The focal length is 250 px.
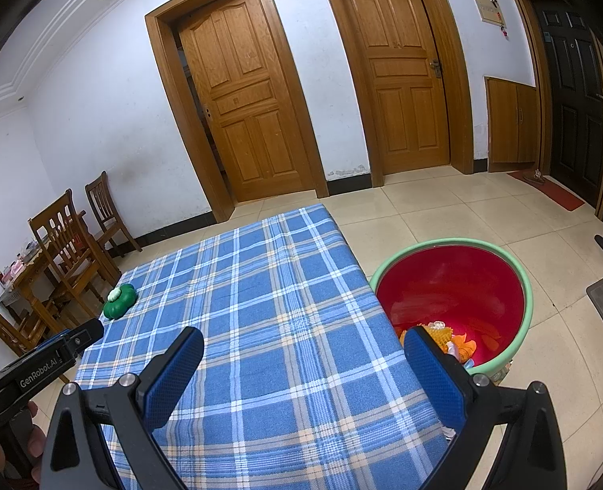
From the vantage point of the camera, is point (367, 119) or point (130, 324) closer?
point (130, 324)

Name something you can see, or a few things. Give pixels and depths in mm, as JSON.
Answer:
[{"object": "worktop", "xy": [262, 321], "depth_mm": 298}, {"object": "trash", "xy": [450, 340], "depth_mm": 385}, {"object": "red bin", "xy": [454, 285], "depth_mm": 388}]

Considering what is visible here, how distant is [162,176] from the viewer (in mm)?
1793

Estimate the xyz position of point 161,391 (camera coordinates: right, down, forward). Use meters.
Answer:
(-0.049, 0.050, 0.064)

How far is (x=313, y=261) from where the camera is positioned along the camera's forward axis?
0.370 m

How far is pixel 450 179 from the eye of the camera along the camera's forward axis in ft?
5.527

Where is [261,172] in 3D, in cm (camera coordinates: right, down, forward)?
(-35.2, -64.3, 207.6)

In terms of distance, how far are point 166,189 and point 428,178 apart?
2207 millimetres

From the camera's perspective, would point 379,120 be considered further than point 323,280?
Yes

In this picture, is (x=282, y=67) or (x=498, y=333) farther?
(x=282, y=67)

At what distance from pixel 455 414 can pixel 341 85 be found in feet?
5.913

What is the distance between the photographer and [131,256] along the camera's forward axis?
209.2 centimetres

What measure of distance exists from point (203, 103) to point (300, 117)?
0.923 metres

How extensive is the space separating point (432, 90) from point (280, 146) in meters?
1.426

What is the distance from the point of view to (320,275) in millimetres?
341

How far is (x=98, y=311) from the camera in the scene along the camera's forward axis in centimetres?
144.6

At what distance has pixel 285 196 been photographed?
6.908ft

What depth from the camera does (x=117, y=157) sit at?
163.9 centimetres
